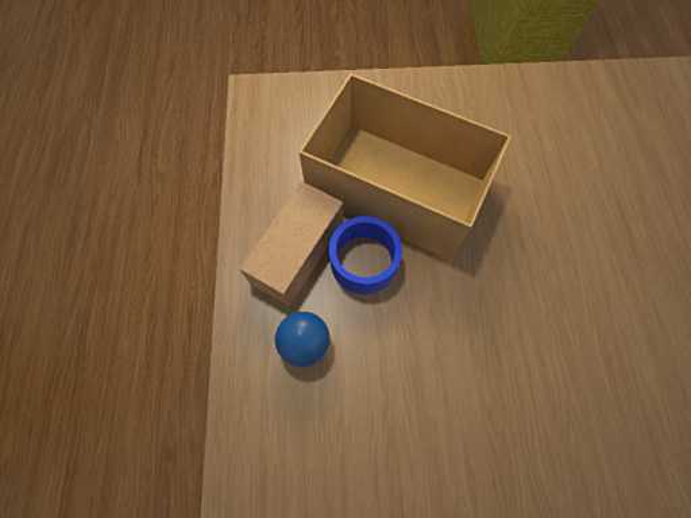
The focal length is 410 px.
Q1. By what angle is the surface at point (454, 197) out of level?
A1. 0 degrees

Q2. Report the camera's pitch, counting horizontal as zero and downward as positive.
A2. 69 degrees

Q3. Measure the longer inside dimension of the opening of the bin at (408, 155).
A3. 22.1 centimetres

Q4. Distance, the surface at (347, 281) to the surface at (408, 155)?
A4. 23.6 centimetres

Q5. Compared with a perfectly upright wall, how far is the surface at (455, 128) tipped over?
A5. 0 degrees

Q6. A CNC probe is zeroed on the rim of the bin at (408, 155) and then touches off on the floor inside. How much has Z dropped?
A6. 10.2 centimetres

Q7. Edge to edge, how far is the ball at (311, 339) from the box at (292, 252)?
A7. 2.1 centimetres

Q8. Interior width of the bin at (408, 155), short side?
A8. 13.7 centimetres

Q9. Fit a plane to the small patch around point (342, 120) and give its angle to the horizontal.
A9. 90 degrees

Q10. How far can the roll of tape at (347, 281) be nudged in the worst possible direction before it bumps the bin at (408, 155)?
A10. 1.1 centimetres

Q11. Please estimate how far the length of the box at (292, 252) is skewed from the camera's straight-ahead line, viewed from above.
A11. 30 degrees

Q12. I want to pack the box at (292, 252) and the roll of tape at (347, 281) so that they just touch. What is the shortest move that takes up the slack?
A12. 0.9 centimetres

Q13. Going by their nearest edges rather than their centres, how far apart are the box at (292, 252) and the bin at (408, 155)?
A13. 1.2 centimetres

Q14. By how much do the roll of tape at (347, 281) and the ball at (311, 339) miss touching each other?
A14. 5.6 centimetres

